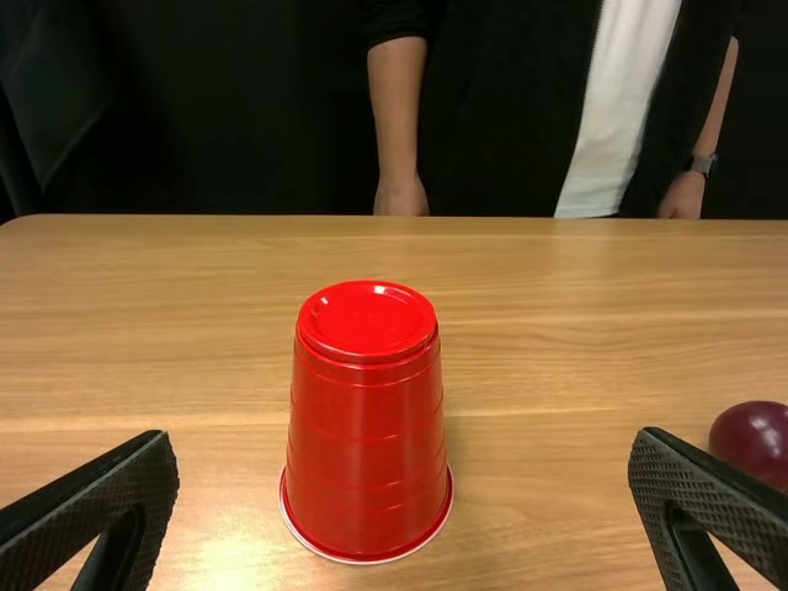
Measured end to end, the cup is approximately 13.6 cm.
The range from the camera to the cup is 21.4 cm.
The span of the cup from edge to edge is 7.0 cm.
